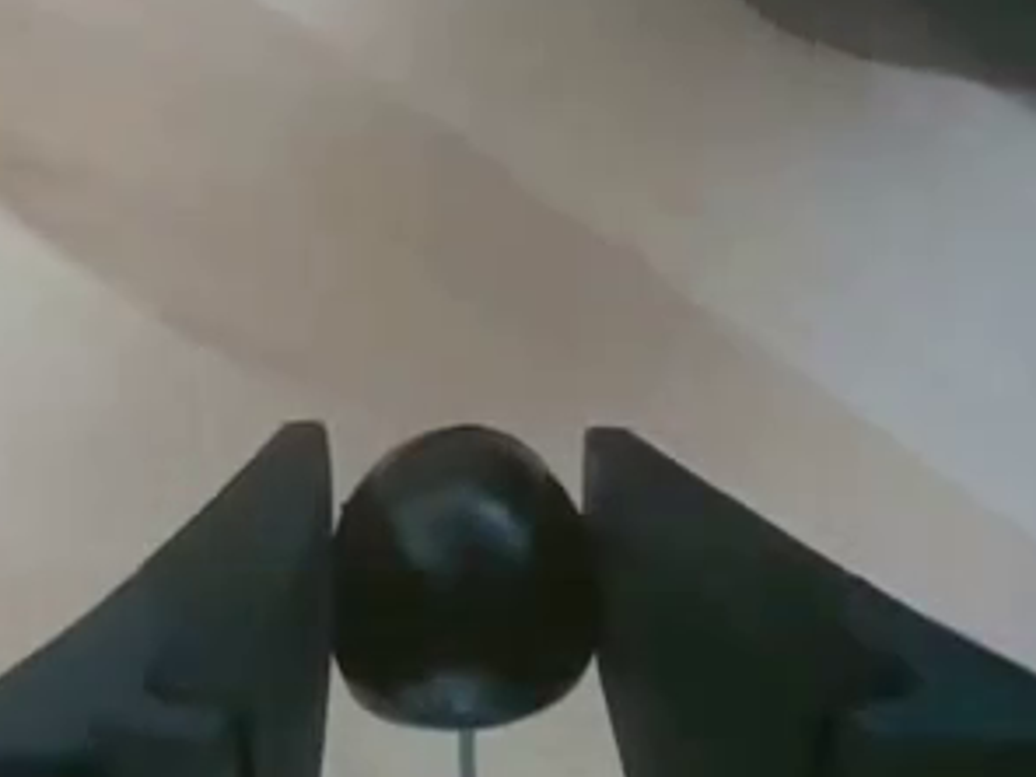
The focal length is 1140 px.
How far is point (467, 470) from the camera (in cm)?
9.5
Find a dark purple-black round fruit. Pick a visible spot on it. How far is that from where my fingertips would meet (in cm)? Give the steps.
Where the fingertips would meet: pixel (493, 493), depth ≈ 10.9 cm
Dark purple-black round fruit: pixel (463, 547), depth ≈ 9.3 cm
Forward = object depth − fingertip depth = 9.3 − 10.9 = -1.6 cm
Right of the fingertips ≈ -0.4 cm
Down from the fingertips ≈ 0.2 cm
Total distance = √(forward² + right² + down²) = √((-1.6)² + (-0.4)² + 0.2²) = 1.7 cm
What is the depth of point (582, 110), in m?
0.172
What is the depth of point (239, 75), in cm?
17.1
